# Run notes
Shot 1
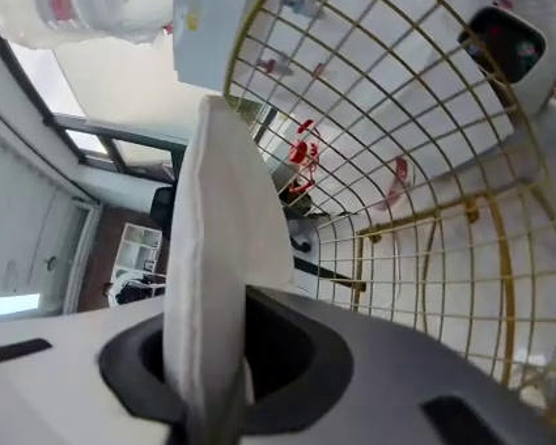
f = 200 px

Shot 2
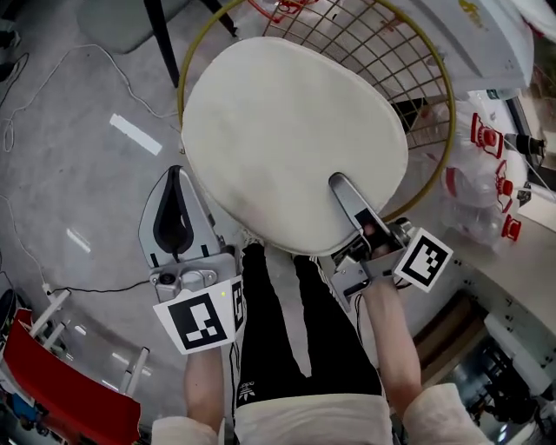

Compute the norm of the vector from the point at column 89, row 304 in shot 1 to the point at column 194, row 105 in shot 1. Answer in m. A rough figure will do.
3.6 m.
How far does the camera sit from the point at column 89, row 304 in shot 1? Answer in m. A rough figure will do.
2.3 m.
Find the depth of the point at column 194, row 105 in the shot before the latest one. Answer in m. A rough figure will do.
1.2 m.
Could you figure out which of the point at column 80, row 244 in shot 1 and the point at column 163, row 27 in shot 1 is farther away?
The point at column 80, row 244 in shot 1.
